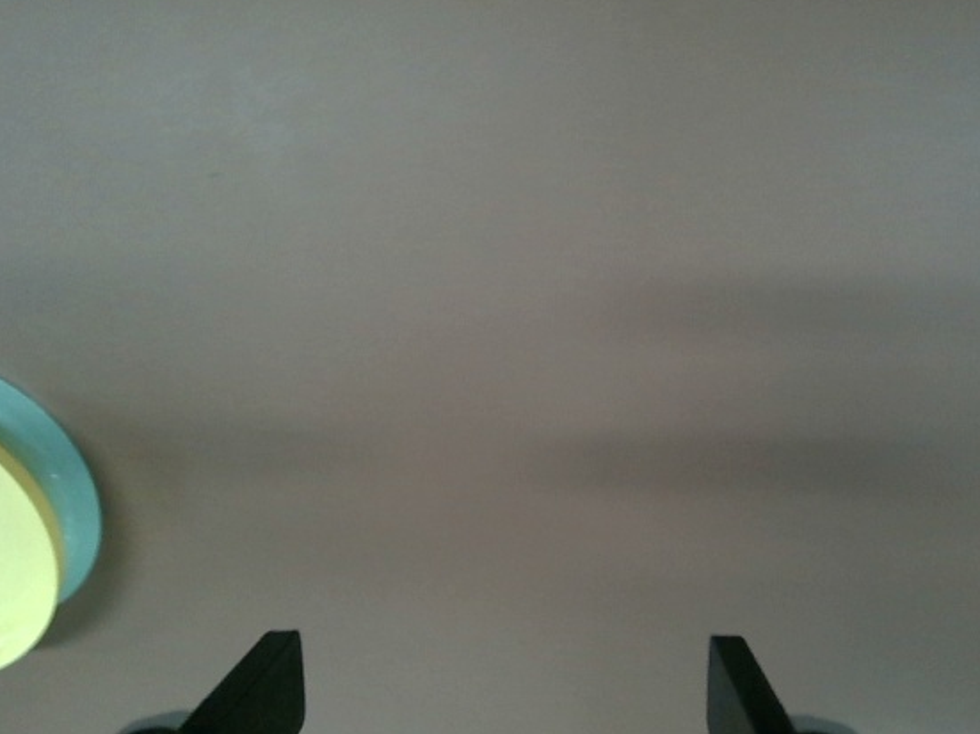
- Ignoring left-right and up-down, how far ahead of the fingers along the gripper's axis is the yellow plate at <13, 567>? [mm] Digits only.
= 220
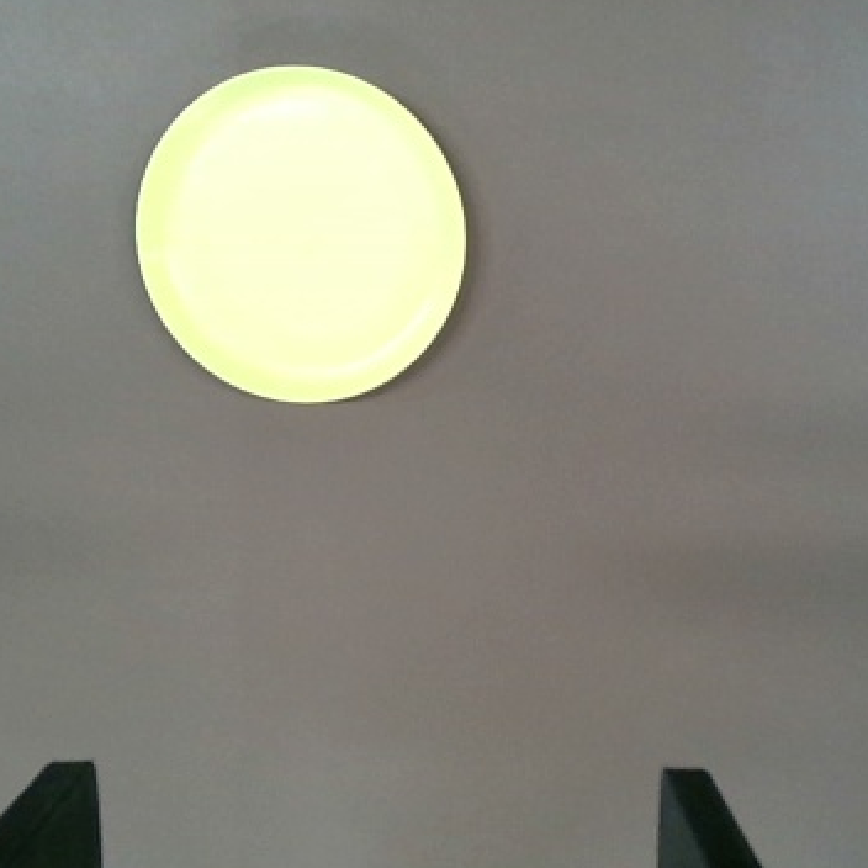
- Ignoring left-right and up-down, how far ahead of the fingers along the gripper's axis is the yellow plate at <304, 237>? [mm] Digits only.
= 399
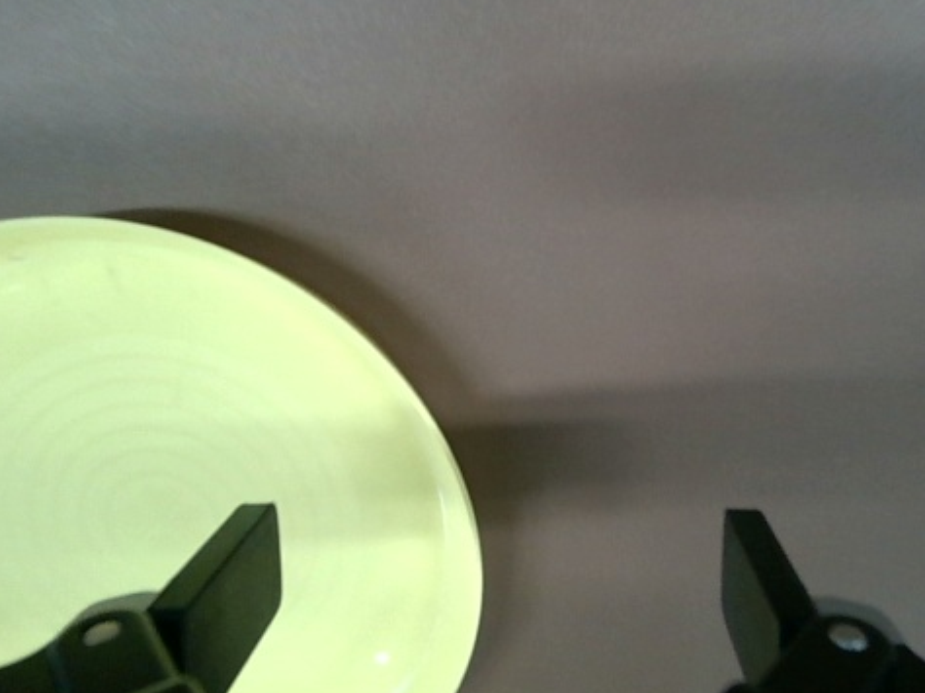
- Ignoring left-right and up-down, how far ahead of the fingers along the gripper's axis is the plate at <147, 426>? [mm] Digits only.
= 32
